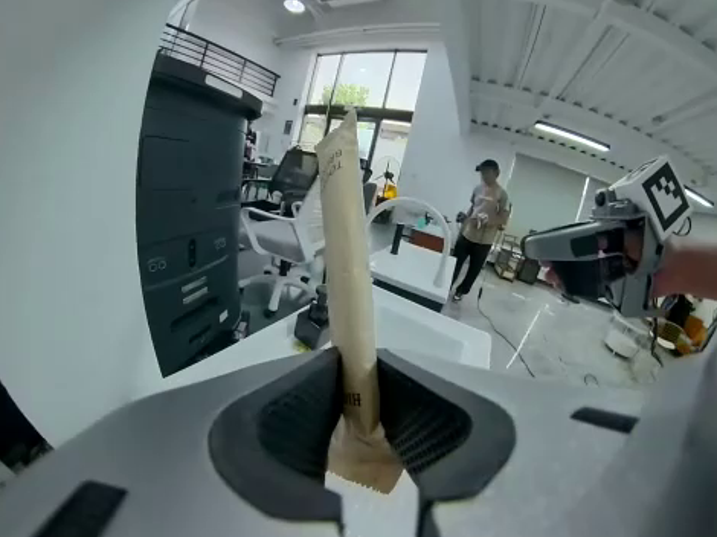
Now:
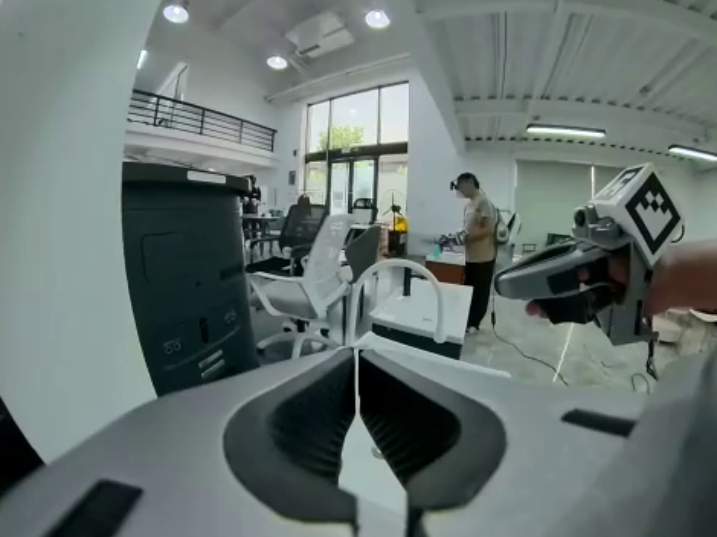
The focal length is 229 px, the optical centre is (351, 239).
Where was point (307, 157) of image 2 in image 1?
[307, 109]
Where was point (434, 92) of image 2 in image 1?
[452, 66]
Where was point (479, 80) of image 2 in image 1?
[501, 65]
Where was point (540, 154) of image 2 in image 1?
[541, 153]
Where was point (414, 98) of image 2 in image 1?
[429, 69]
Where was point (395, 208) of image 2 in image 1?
[388, 175]
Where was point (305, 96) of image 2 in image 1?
[317, 46]
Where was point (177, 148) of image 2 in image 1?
hidden
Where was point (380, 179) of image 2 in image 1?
[378, 143]
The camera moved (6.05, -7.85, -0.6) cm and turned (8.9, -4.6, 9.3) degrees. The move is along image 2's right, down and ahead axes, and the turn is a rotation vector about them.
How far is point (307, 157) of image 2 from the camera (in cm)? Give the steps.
In image 1: (307, 109)
Lens distortion: too large to triangulate
Depth ≈ 623.8 cm
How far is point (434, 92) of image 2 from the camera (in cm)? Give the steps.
In image 1: (452, 66)
Lens distortion: too large to triangulate
Depth ≈ 233.3 cm
